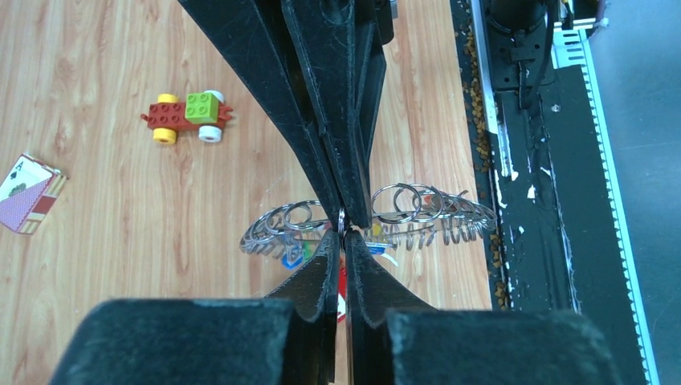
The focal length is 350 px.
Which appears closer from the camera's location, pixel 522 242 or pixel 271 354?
pixel 271 354

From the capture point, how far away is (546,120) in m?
0.40

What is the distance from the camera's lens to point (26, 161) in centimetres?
46.1

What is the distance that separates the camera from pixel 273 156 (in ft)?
1.44

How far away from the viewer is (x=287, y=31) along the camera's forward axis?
0.339 ft

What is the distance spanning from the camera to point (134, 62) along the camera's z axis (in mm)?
497

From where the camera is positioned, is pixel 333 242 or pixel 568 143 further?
pixel 568 143

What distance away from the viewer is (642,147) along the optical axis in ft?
1.26

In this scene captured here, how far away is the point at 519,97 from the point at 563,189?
121 millimetres

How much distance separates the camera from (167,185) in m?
0.45

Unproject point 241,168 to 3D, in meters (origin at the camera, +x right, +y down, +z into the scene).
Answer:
(-0.134, -0.036, 0.442)

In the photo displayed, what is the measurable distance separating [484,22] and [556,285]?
1.068ft

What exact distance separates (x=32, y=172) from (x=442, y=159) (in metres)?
0.53

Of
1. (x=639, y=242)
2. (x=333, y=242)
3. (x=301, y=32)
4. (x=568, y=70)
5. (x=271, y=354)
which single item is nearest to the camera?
(x=271, y=354)

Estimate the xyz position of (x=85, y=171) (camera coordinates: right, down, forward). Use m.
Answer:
(-0.359, -0.034, 0.471)

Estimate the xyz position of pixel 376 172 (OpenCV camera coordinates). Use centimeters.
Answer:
(3.5, -2.8, 41.9)

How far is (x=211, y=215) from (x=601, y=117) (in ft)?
1.57

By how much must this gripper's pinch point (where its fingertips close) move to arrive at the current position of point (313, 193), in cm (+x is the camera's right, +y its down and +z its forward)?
(-3.9, -2.0, 27.4)

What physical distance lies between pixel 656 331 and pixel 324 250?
412 mm

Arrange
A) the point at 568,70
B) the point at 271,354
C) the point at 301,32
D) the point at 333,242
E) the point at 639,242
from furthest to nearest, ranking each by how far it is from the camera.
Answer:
1. the point at 568,70
2. the point at 639,242
3. the point at 333,242
4. the point at 301,32
5. the point at 271,354

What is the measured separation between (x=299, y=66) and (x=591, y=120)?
0.42 meters

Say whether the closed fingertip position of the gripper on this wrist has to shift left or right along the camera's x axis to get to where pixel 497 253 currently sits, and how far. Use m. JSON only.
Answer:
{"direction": "right", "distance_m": 0.172}

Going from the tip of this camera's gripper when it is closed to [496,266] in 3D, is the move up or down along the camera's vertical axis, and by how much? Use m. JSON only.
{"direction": "down", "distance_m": 0.062}

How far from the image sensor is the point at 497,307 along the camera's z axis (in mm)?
384

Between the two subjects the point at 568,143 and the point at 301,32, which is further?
the point at 568,143

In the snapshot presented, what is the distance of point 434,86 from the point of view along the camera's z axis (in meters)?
0.43

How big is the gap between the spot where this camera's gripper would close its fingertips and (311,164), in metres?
0.04
